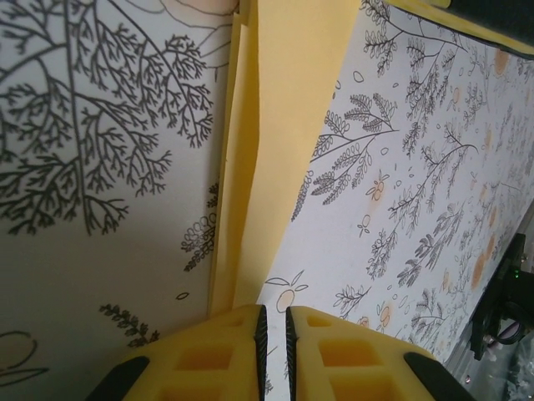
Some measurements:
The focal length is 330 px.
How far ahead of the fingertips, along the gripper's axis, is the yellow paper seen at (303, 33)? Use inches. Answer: Around 1.2 inches forward.
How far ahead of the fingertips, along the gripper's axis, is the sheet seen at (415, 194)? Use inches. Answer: Around 3.4 inches forward.
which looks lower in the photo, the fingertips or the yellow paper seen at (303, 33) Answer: The fingertips are lower in the photo.
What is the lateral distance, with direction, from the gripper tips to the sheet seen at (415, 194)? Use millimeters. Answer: For the sheet seen at (415, 194): 75 millimeters to the right.
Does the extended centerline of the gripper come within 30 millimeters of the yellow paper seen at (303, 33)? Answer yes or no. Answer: No.
